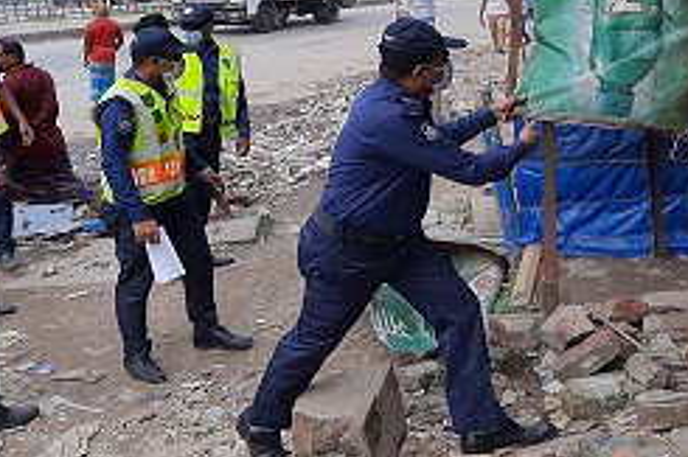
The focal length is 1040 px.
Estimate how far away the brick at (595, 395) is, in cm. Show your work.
Opposite edges: (561, 406), (629, 392)
True span ~ 27.0 cm
Span in the image = sqrt((629 - 561)**2 + (406 - 392)**2) = 69 px
Distance from the camera = focal length * true span / span in the image = 1040 * 27.0 / 69 = 407.0 cm
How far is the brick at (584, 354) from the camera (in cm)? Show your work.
Opposite edges: (555, 377), (620, 335)
True span ~ 31.6 cm
Span in the image = sqrt((620 - 555)**2 + (377 - 335)**2) = 77 px
Distance from the camera = focal length * true span / span in the image = 1040 * 31.6 / 77 = 426.8 cm
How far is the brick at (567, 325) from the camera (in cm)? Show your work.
Opposite edges: (541, 341), (589, 312)
True span ~ 23.9 cm
Span in the image = sqrt((589 - 541)**2 + (341 - 312)**2) = 56 px
Distance from the camera = focal length * true span / span in the image = 1040 * 23.9 / 56 = 443.9 cm
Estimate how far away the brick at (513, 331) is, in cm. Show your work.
Opposite edges: (487, 331), (538, 331)
True span ~ 22.4 cm
Span in the image = 538 - 487 = 51 px
Distance from the camera = focal length * true span / span in the image = 1040 * 22.4 / 51 = 456.8 cm
